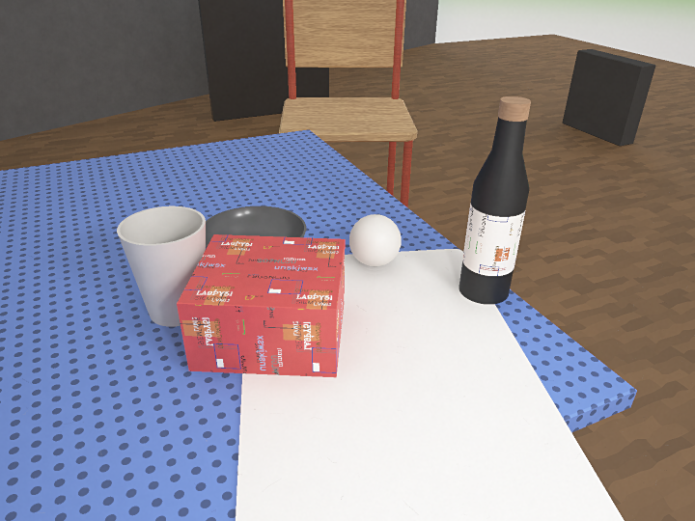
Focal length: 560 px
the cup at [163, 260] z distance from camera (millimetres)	564
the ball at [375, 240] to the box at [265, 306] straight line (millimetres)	217
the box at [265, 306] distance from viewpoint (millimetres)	508
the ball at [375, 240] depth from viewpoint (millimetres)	685
